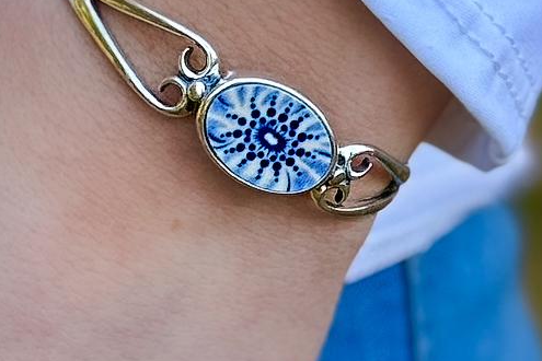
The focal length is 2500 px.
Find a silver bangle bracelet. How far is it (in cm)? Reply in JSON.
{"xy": [235, 106], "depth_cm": 37.3}
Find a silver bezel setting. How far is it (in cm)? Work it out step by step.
Position in the image: (277, 88)
Opposite edges: (200, 99), (334, 167)
Span in the image = sqrt((334 - 200)^2 + (167 - 99)^2) = 150 px
Real span: about 2.2 cm
Distance = focal length * real span / span in the image = 2500 * 2.2 / 150 = 36.7 cm
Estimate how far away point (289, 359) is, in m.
0.392
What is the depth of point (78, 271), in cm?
37.6
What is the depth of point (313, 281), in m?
0.390
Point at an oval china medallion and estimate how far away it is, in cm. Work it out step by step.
Position in the image: (267, 135)
Opposite edges: (204, 103), (331, 170)
Span in the image = sqrt((331 - 204)^2 + (170 - 103)^2) = 144 px
Real span: about 2.2 cm
Distance = focal length * real span / span in the image = 2500 * 2.2 / 144 = 38.2 cm
